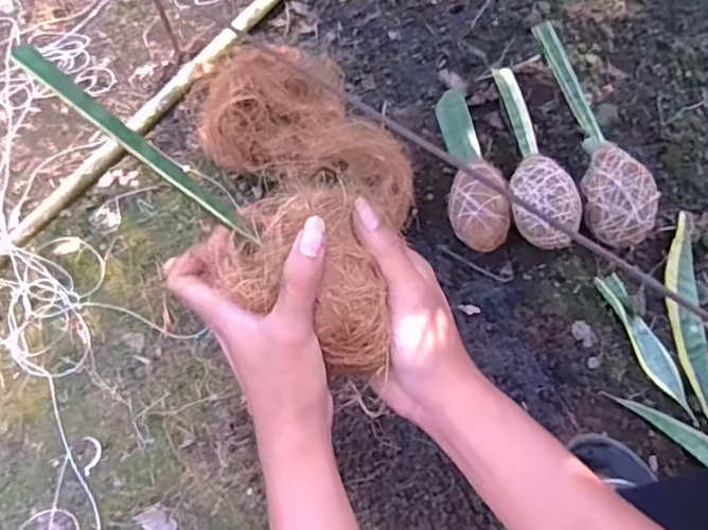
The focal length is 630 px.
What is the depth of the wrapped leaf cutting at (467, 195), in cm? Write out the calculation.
Edges: (461, 90), (482, 253)
Actual size ≈ 20.0 cm
Apparent size = sqrt((482 - 461)^2 + (253 - 90)^2) = 164 px
Depth = focal length * actual size / apparent size = 630 * 20.0 / 164 = 76.8 cm
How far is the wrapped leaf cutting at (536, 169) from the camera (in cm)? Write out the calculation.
Edges: (510, 68), (535, 246)
Actual size ≈ 21.8 cm
Apparent size = sqrt((535 - 510)^2 + (246 - 68)^2) = 180 px
Depth = focal length * actual size / apparent size = 630 * 21.8 / 180 = 76.3 cm
